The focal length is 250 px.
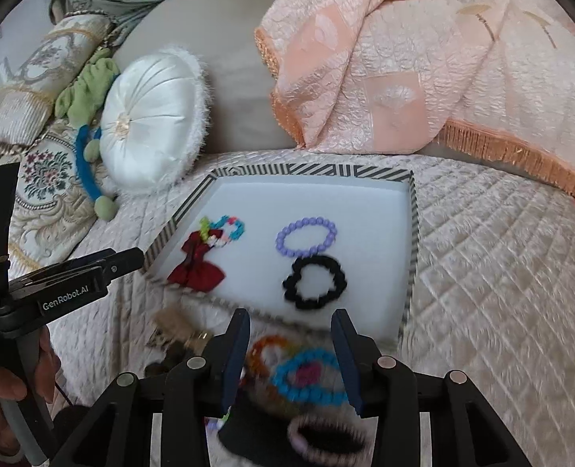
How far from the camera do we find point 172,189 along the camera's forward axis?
500 mm

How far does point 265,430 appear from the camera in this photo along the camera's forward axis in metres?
0.133

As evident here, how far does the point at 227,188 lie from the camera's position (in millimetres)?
424

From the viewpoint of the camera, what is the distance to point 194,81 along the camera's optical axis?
425 mm

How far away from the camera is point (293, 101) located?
0.400 m

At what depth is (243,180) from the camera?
41.6 cm

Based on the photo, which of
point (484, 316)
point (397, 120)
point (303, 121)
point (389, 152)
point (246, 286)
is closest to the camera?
point (484, 316)

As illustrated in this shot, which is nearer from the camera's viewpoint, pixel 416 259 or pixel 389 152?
pixel 416 259

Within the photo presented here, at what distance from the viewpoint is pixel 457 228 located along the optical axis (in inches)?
10.05

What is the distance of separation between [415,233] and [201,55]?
22.10 inches

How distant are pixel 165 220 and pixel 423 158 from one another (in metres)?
0.484

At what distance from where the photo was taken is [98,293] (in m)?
0.117

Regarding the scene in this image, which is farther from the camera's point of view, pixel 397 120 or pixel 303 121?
pixel 303 121

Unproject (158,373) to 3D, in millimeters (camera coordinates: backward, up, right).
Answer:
(-171, -122, -116)

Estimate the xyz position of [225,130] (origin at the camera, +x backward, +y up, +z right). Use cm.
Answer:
(-55.8, 25.9, -15.3)

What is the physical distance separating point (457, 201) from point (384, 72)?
23.3 cm

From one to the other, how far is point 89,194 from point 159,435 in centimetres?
63.9

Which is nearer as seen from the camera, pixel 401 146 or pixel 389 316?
pixel 389 316

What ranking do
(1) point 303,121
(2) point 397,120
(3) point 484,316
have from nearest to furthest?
(3) point 484,316 → (2) point 397,120 → (1) point 303,121

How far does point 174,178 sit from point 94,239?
0.275 meters

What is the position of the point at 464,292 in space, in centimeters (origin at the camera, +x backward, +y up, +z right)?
(-19.9, -5.7, 18.3)

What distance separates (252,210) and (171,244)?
0.136m

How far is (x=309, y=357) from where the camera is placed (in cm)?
19.1
